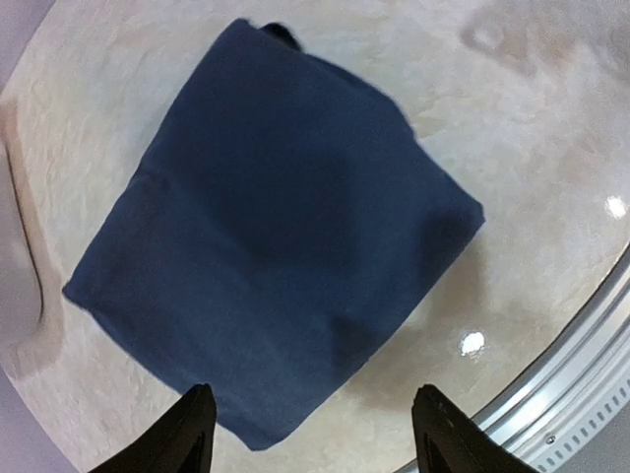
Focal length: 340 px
Operator: How deep is the navy garment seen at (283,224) relative to the fingertips, in the gripper's pointing direction in centimetres? Leave out the unit.
Robot: 14.1
Operator: lateral offset of the navy garment from the end effector's fingertips. Report lengths in centimetres. Leave out the unit. Use signs: + is left.
Robot: 2.0
